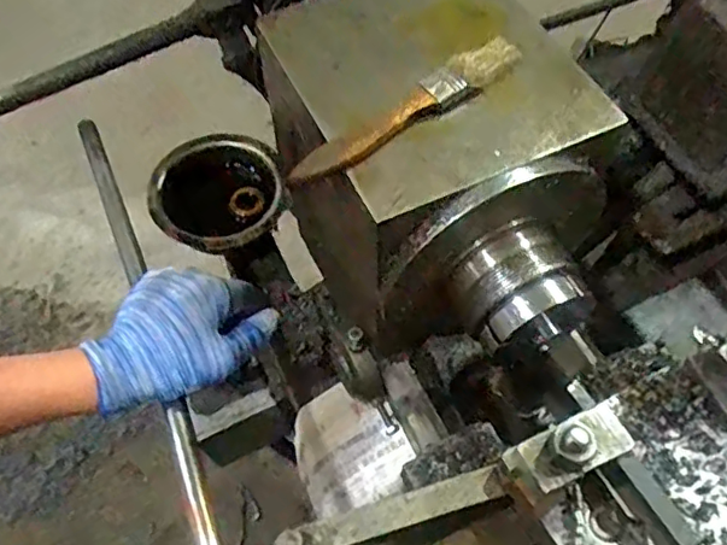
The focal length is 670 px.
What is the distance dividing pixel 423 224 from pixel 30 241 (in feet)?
5.165

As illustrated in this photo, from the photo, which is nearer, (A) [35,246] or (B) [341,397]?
(B) [341,397]

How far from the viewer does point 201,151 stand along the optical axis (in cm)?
70.6

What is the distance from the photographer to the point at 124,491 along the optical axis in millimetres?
1298

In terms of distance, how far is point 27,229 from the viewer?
1.709 m

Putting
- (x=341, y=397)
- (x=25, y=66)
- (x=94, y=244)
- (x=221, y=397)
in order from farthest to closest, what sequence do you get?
(x=94, y=244), (x=221, y=397), (x=341, y=397), (x=25, y=66)

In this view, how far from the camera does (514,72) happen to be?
388 millimetres

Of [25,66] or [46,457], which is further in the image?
[46,457]

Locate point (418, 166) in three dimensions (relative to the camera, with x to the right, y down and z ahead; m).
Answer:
(0.029, -0.056, 0.356)

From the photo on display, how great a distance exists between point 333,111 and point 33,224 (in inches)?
59.86

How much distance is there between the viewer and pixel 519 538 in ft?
1.275

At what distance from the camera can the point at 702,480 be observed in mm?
366

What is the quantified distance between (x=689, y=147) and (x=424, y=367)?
27.8 cm

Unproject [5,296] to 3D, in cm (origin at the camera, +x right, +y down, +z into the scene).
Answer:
(-82.4, 5.4, 153.9)

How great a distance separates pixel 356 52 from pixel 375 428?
0.981 ft

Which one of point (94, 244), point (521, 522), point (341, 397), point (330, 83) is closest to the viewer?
point (521, 522)

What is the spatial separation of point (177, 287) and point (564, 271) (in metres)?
0.239

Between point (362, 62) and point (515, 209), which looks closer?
point (515, 209)

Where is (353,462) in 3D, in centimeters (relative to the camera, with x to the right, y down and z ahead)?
(-0.8, 15.8, 56.0)

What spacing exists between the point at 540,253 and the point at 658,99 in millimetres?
264

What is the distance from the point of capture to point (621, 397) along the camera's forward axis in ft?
1.283

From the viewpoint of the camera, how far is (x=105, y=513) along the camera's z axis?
1.279 m

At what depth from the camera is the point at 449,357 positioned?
0.510 m
